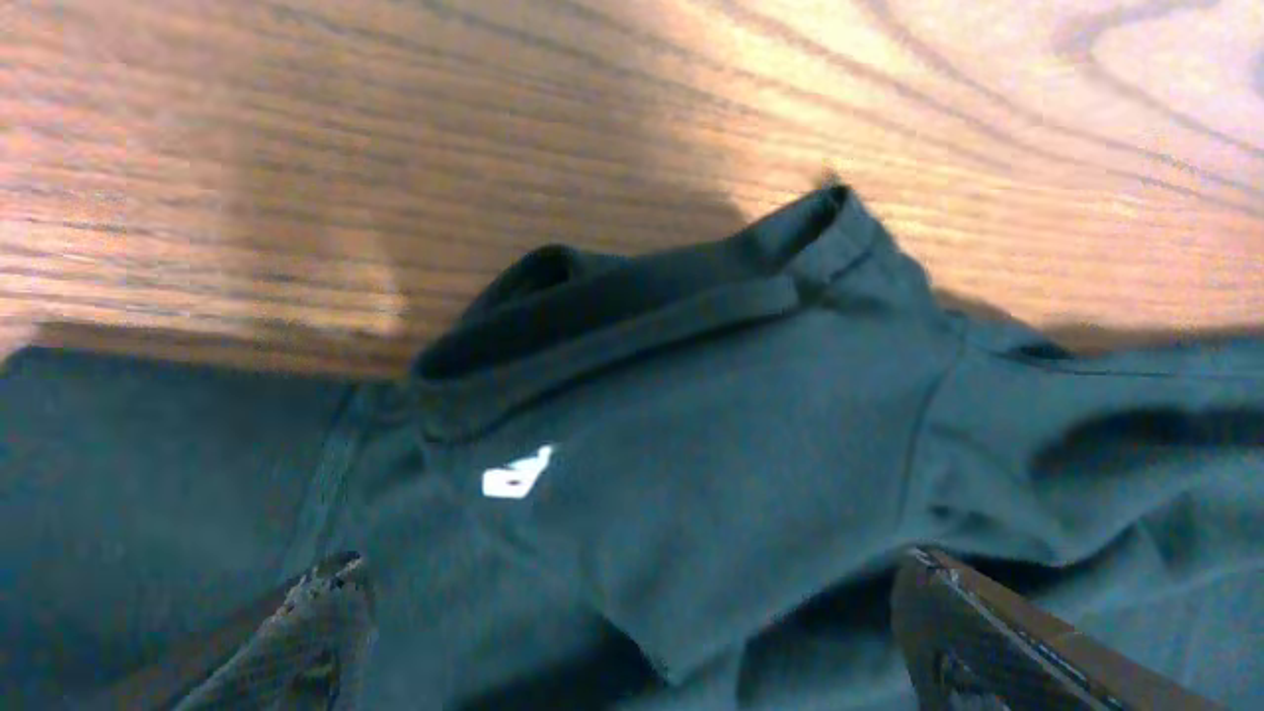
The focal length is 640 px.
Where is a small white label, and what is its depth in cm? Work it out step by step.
Position in the image: (518, 474)
Endpoints: (482, 493), (547, 465)
Apparent span = sqrt((547 - 482)**2 + (493 - 465)**2) = 71 px
Actual span ~ 1.7 cm
Distance = focal length * actual span / apparent span = 640 * 1.7 / 71 = 15.3 cm
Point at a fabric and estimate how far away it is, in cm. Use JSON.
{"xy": [632, 573], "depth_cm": 16.4}
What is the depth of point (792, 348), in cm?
17.6
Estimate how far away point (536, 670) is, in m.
0.172
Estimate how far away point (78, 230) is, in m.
0.134
